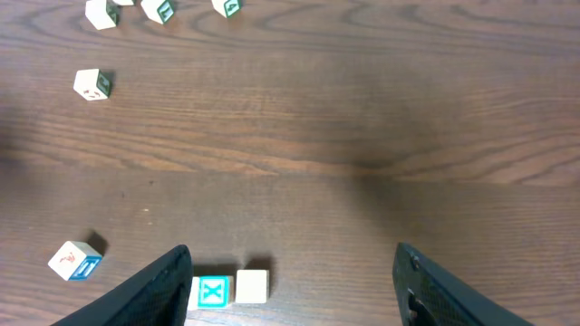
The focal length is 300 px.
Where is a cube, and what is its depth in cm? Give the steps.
Location: (75, 261)
Edge pixels: (60, 248), (90, 274)
Span in pixels = sqrt((90 - 60)**2 + (274 - 248)**2) = 40 px
Actual span ~ 4.3 cm
Depth = focal length * actual span / span in pixels = 300 * 4.3 / 40 = 32.2 cm
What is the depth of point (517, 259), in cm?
31.8
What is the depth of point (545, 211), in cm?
33.5
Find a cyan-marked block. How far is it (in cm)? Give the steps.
Location: (216, 285)
Edge pixels: (198, 292), (232, 292)
Span in pixels = 232 - 198 = 34 px
Actual span ~ 3.3 cm
Depth = focal length * actual span / span in pixels = 300 * 3.3 / 34 = 29.1 cm
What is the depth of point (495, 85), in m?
0.40
